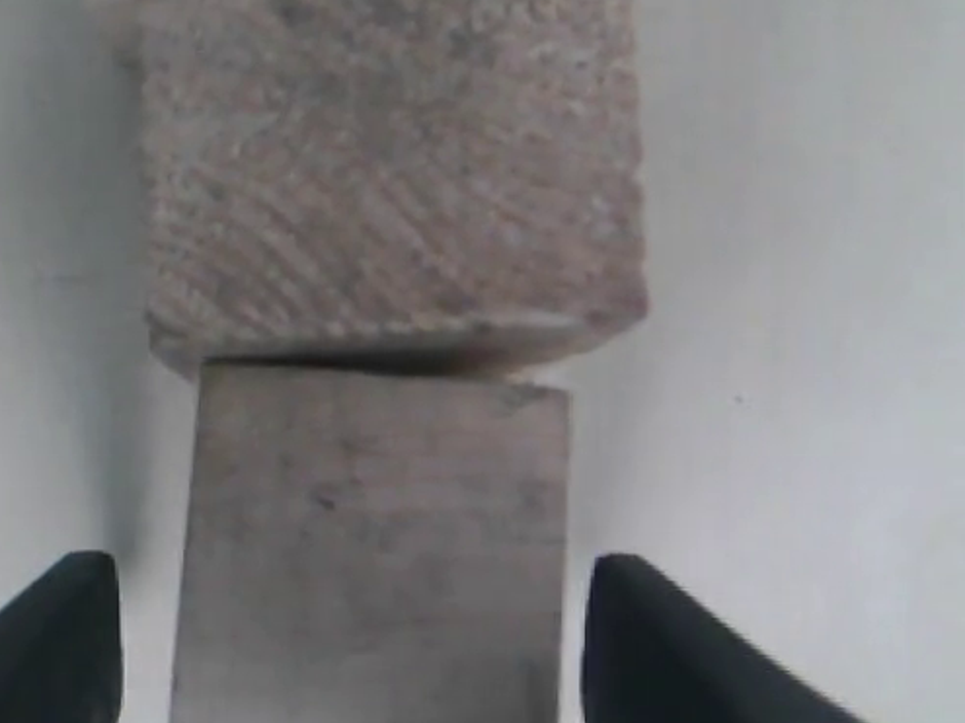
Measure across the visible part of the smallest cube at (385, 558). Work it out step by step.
Actual size ≈ 3.7 cm
Edges: (186, 548), (564, 568)
Apparent size = √((564 − 186)² + (568 − 548)²) = 379 px
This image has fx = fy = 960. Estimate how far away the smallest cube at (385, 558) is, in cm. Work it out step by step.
Depth = focal length × actual size / apparent size = 960 × 3.7 / 379 = 9.4 cm
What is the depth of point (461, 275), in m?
0.089
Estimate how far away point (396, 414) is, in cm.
9.5
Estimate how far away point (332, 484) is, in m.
0.095
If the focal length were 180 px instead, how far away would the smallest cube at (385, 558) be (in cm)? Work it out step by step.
Depth = focal length × actual size / apparent size = 180 × 3.7 / 379 = 1.8 cm
